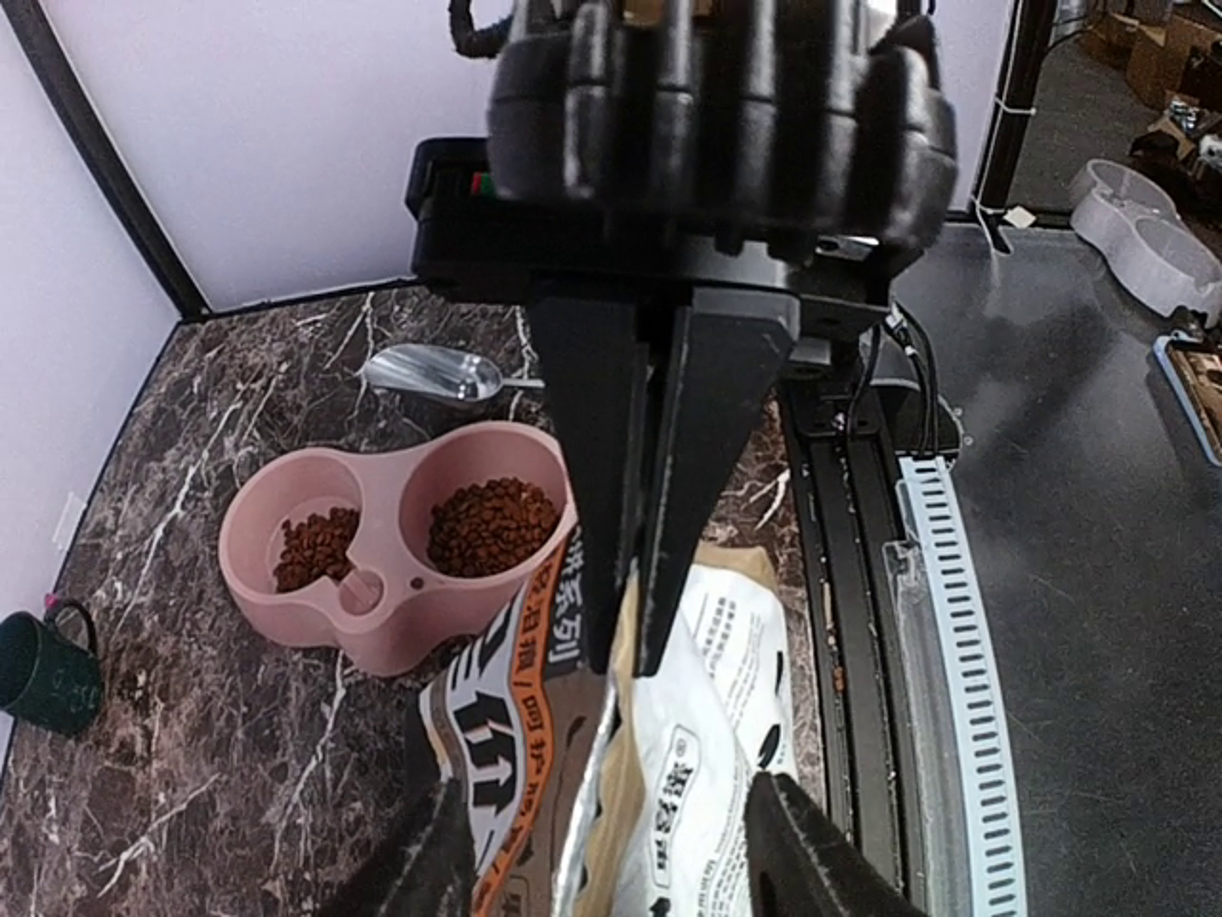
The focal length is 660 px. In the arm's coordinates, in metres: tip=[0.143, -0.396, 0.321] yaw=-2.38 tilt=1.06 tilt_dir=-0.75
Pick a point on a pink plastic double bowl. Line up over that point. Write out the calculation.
Pink plastic double bowl: at (382, 640)
Where the gripper would land: (625, 824)
Offset right in the picture ≈ -0.176 m
Offset up in the picture ≈ 0.139 m
Picture right, in the arm's axes = (cos(yaw), sin(yaw)) = (cos(-2.38), sin(-2.38)) = (-0.724, -0.690)
Picture up, in the arm's axes = (-sin(yaw), cos(yaw)) = (0.690, -0.724)
Move = offset right · picture right + offset up · picture up = -0.176 · (-0.724, -0.690) + 0.139 · (0.690, -0.724) = (0.223, 0.021) m
Target = tip + move = (0.143, -0.396) + (0.223, 0.021) = (0.366, -0.375) m
Distance to move = √(0.223² + 0.021²) = 0.224 m
Lined up before moving (within 0.02 m)? 0.224 ≥ 0.02, so no
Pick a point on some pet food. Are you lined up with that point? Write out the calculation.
Pet food: at (493, 526)
Where the gripper would land: (625, 824)
Offset right in the picture ≈ -0.107 m
Offset up in the picture ≈ 0.227 m
Picture right, in the arm's axes = (cos(yaw), sin(yaw)) = (cos(-2.38), sin(-2.38)) = (-0.724, -0.690)
Picture up, in the arm's axes = (-sin(yaw), cos(yaw)) = (0.690, -0.724)
Move = offset right · picture right + offset up · picture up = -0.107 · (-0.724, -0.690) + 0.227 · (0.690, -0.724) = (0.234, -0.091) m
Target = tip + move = (0.143, -0.396) + (0.234, -0.091) = (0.377, -0.487) m
Distance to move = √(0.234² + (-0.091)²) = 0.251 m
Lined up (within 0.02 m)? 0.251 ≥ 0.02, so no
